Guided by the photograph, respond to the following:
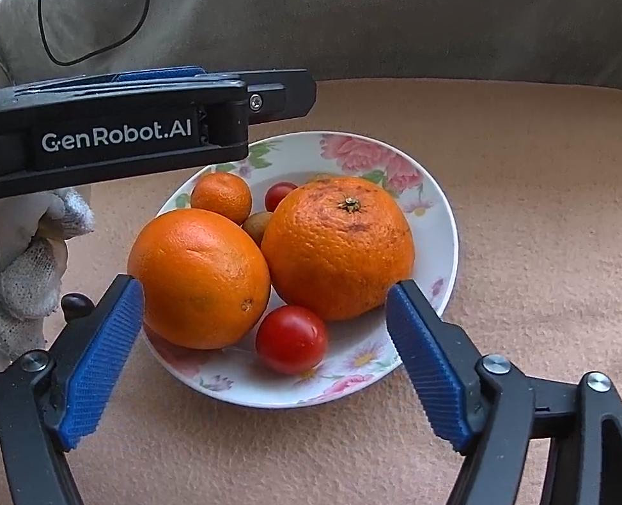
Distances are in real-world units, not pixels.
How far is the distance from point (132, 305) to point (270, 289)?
0.080m

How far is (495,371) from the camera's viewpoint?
0.260 feet

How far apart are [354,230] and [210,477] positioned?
0.445 ft

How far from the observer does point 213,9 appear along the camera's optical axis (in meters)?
0.264

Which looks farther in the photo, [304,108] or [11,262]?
[304,108]

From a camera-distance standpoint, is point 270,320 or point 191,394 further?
point 191,394

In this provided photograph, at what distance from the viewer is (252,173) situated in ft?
0.857

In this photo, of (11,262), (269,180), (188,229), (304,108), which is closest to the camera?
(11,262)

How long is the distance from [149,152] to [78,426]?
0.205 feet

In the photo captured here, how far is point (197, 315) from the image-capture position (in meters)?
0.156

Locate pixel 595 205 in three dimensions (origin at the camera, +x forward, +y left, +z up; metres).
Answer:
(0.212, -0.191, 0.020)

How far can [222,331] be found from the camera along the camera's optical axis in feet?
0.532

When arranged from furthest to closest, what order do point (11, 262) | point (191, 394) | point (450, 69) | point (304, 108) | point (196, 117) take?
point (450, 69), point (191, 394), point (304, 108), point (11, 262), point (196, 117)

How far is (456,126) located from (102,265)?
284 millimetres

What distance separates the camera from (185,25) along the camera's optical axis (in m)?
0.280

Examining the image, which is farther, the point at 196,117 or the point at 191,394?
the point at 191,394

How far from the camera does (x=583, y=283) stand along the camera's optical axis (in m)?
0.186

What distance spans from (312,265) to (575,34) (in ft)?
0.916

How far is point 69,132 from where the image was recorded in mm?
66

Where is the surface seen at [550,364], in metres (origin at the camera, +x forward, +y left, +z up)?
(0.166, -0.120, -0.061)

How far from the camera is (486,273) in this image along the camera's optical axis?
20.5cm

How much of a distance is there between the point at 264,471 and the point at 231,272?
9.6 centimetres

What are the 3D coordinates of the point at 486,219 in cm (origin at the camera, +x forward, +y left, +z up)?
(22.7, -10.9, 1.6)
